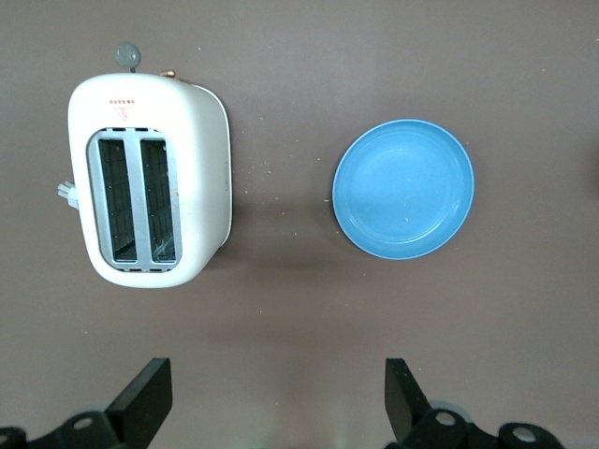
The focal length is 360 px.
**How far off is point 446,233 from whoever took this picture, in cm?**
About 52.3 cm.

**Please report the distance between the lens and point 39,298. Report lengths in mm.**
The camera is 568 mm from point 39,298.

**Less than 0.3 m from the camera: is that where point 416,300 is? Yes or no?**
No

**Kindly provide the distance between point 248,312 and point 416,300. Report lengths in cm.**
About 26.8 cm.

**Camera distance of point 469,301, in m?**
About 0.575 m.

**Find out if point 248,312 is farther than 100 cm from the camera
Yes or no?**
No

